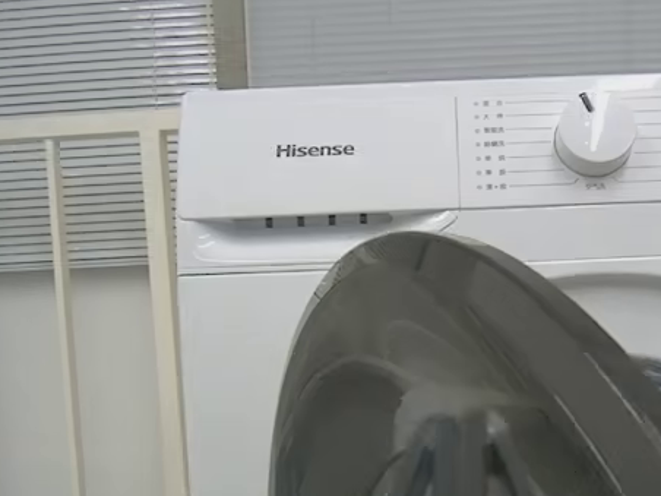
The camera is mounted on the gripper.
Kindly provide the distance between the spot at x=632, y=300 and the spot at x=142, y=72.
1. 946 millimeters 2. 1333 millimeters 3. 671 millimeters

1.

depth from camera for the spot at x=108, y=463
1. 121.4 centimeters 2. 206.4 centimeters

1.

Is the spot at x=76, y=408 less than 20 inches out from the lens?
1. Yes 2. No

2.

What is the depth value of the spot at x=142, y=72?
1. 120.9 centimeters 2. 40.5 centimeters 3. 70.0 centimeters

1.

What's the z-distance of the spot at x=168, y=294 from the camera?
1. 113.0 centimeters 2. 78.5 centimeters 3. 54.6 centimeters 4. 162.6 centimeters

1.

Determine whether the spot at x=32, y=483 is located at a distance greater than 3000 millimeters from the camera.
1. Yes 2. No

2.

